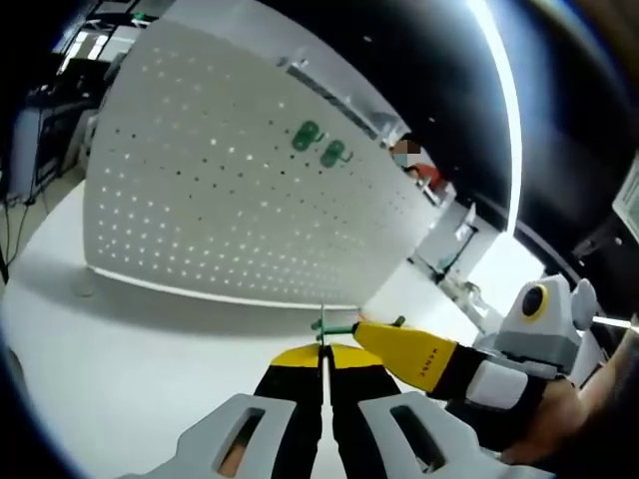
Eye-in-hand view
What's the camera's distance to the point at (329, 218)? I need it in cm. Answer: Roughly 36.2 cm.
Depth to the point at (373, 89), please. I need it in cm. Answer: The point at (373, 89) sits about 258.0 cm away.
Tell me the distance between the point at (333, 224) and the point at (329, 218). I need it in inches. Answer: About 0.7 in.
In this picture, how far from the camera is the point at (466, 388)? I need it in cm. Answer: About 6.4 cm from the camera.
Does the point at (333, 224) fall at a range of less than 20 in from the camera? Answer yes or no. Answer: yes
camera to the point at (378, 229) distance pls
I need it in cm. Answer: 44.2 cm or so.
